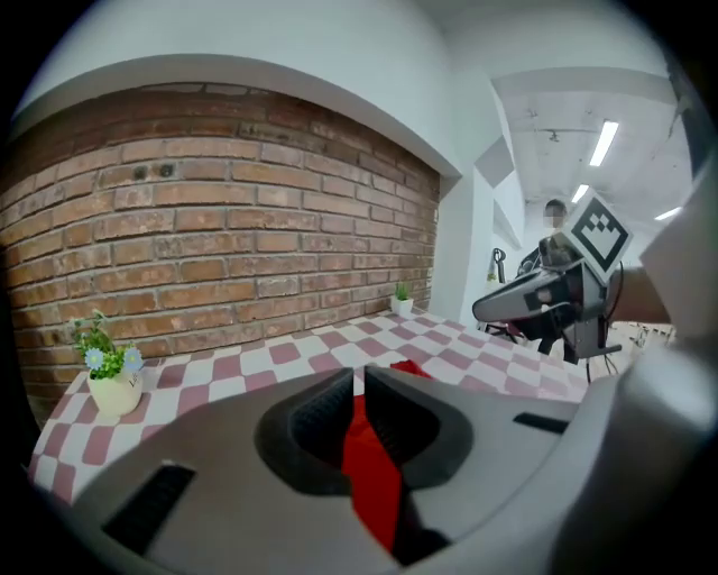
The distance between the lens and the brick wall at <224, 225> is 31.9 centimeters.
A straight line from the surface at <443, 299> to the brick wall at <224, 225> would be 95.7 centimeters long.
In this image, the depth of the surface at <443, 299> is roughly 85.7 centimeters.
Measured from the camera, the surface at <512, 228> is 180.2 centimeters away.
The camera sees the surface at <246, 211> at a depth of 34.2 centimeters.
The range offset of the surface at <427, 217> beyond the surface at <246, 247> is 41.2 centimeters.
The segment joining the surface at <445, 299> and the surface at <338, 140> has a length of 85.1 centimeters.
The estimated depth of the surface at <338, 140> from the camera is 42.9 centimeters.
